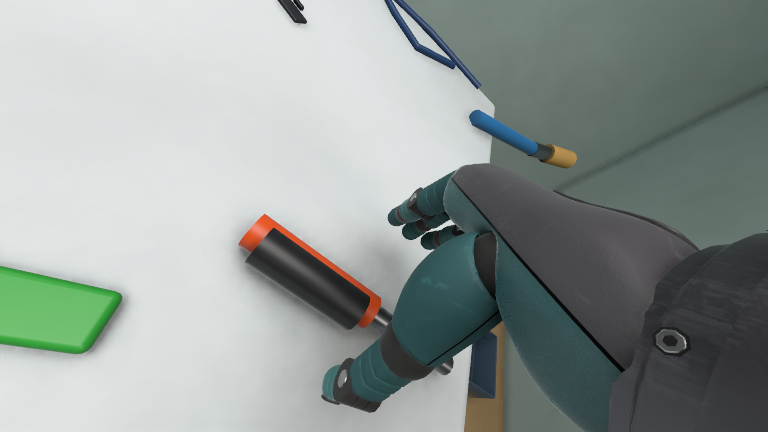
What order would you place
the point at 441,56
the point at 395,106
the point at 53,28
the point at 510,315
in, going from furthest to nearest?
the point at 441,56
the point at 395,106
the point at 53,28
the point at 510,315

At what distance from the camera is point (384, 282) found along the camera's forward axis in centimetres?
23.5

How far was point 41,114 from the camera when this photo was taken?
0.150 metres

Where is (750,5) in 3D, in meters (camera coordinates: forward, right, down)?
(1.091, 1.466, -0.842)

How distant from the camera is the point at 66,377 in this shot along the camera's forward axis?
0.117m

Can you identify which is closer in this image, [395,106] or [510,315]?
[510,315]

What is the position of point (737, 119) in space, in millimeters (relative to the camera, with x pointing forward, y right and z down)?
(1239, 1605, -438)

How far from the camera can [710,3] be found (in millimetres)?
1119

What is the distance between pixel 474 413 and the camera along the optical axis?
1154 millimetres

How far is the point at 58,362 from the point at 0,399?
0.054 feet

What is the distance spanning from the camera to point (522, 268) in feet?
0.208

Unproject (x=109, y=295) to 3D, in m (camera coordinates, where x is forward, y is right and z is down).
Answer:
(0.129, -0.130, 0.038)

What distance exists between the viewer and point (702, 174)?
1211 millimetres

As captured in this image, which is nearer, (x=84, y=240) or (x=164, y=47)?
(x=84, y=240)

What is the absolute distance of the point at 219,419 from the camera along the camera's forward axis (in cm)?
13.8

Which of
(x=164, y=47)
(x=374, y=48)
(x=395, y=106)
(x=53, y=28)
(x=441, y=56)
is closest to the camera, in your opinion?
(x=53, y=28)

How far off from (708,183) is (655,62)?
0.609m

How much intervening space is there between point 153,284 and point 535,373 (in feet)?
0.588

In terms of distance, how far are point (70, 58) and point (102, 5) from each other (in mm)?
61

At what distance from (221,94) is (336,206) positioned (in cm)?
13.0

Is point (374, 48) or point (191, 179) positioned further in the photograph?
point (374, 48)

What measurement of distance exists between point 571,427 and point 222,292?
1.391m

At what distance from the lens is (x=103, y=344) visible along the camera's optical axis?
0.127m
